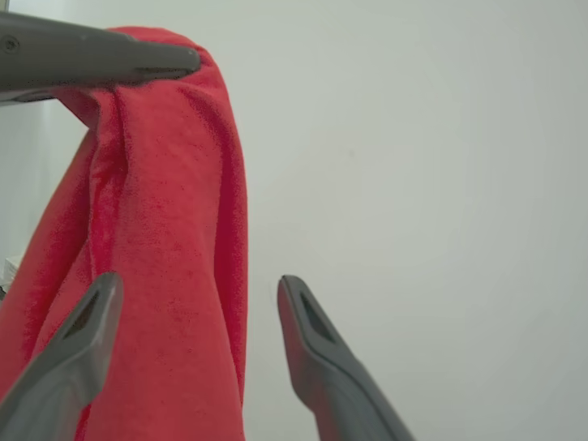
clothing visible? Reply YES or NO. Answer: YES
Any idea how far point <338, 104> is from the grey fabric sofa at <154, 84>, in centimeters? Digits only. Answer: not in view
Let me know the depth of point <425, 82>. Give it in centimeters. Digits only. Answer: 54.0
